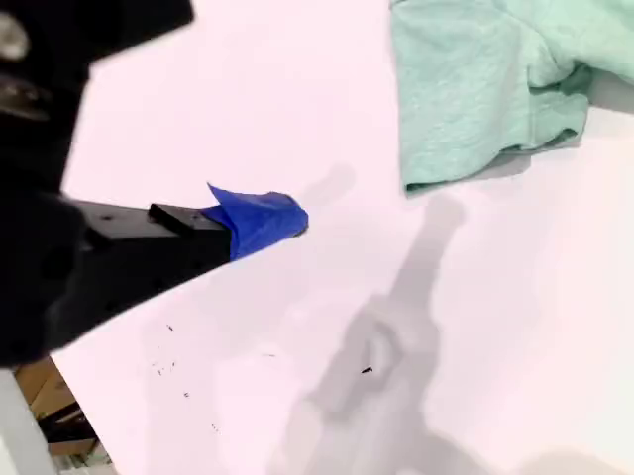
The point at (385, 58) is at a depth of 18 cm.
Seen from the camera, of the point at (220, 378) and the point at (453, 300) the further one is the point at (220, 378).
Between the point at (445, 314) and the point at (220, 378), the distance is 12 cm.
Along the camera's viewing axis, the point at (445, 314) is 14 cm out.
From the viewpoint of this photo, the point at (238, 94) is 24 cm away.
